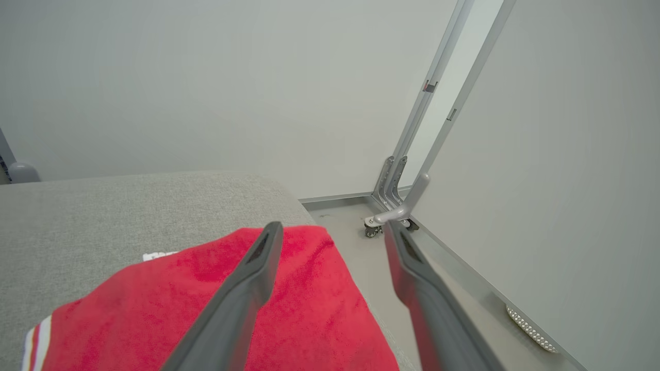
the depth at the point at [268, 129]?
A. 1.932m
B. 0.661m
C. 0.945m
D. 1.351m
B
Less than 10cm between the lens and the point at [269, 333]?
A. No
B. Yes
A
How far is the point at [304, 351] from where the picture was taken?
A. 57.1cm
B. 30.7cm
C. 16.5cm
C
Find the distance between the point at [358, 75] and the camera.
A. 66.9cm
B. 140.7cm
A
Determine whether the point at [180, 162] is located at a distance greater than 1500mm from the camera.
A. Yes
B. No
B
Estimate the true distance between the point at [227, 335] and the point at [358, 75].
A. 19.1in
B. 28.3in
B
